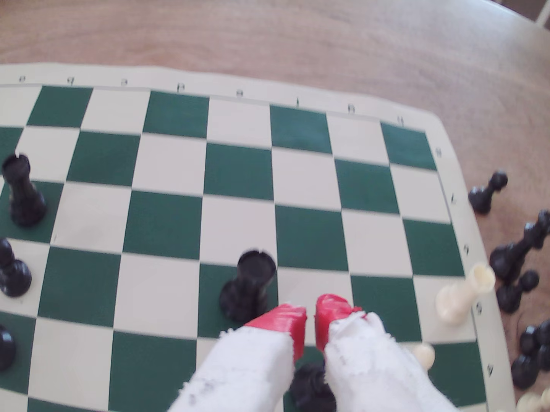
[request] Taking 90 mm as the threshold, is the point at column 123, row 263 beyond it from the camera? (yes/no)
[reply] Yes
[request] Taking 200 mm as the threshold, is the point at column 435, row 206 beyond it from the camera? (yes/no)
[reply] Yes
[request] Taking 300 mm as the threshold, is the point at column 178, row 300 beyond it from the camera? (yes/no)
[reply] No
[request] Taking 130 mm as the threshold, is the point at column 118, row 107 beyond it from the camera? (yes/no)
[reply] Yes
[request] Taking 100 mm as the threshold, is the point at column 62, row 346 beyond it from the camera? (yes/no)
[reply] Yes
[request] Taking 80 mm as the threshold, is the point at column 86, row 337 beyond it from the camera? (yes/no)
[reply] Yes
